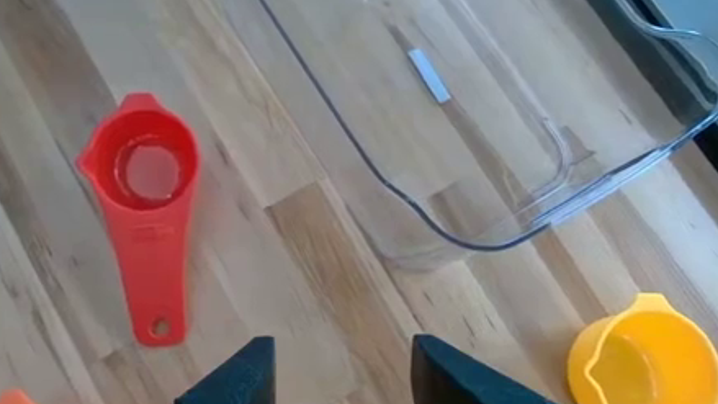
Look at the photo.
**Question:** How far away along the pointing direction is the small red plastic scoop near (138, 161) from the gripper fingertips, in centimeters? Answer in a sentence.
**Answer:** The small red plastic scoop near (138, 161) lies ahead of the gripper tips, along the gripper axis, by 21.8 centimeters.

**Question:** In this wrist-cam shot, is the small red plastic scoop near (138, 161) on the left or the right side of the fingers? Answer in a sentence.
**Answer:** The side of the gripper that the small red plastic scoop near (138, 161) is on is the left.

